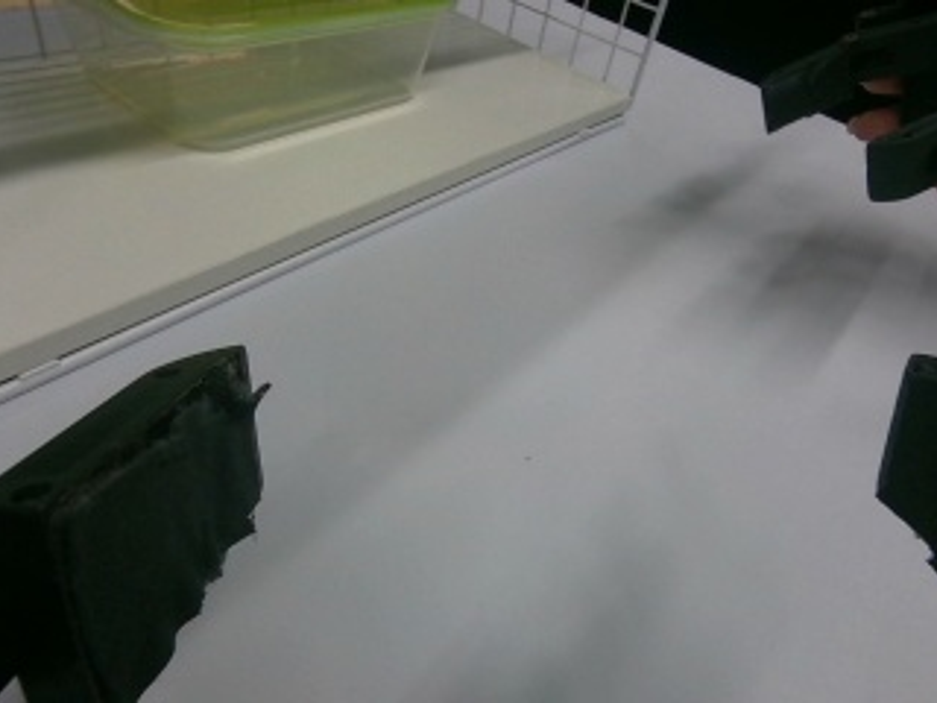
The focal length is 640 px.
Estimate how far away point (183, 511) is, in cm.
7.1
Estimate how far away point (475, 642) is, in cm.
14.8
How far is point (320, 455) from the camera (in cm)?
17.6
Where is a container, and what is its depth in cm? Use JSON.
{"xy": [270, 57], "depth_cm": 23.6}
